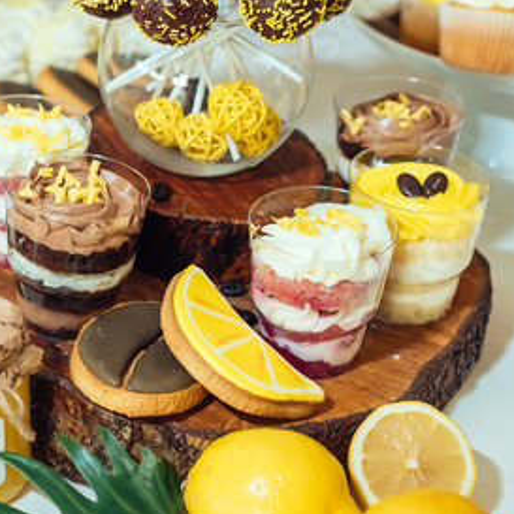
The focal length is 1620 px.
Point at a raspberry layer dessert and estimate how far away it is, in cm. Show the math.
Position in the image: (317, 275)
Edges: (315, 191), (317, 377)
Span in pixels = √((317 − 315)² + (377 − 191)²) = 186 px
Physical span ≈ 9.4 cm
Depth = focal length × physical span / span in pixels = 1620 × 9.4 / 186 = 81.9 cm
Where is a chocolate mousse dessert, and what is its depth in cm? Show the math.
Position in the image: (72, 238)
Edges: (48, 336), (93, 157)
Span in pixels = √((93 − 48)² + (336 − 157)²) = 185 px
Physical span ≈ 9.6 cm
Depth = focal length × physical span / span in pixels = 1620 × 9.6 / 185 = 84.1 cm
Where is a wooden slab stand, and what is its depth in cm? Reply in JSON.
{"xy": [198, 426], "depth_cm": 80.7}
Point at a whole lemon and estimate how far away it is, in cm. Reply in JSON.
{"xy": [270, 499], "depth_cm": 74.6}
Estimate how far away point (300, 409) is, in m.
0.807
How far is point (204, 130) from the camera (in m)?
0.903
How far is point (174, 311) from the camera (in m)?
0.819
